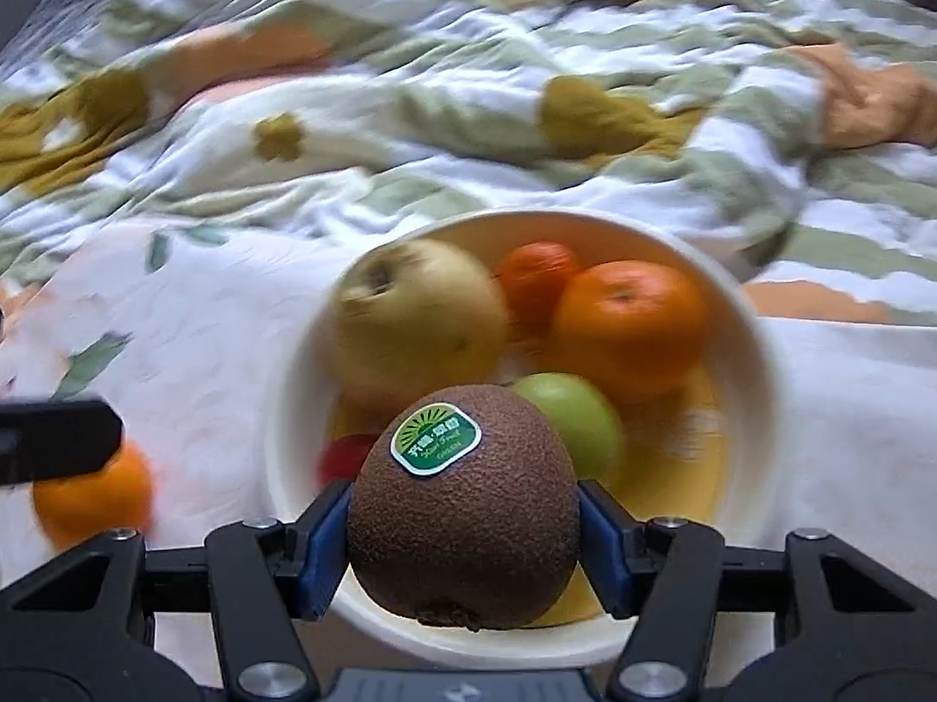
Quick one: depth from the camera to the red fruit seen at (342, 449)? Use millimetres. 239 mm, roughly.
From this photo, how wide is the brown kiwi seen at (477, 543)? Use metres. 0.04 m or so.
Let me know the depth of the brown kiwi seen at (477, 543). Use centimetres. Close to 11 cm.
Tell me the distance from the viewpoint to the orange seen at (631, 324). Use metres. 0.22 m or so.
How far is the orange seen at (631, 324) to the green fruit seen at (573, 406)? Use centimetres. Estimated: 4 cm.
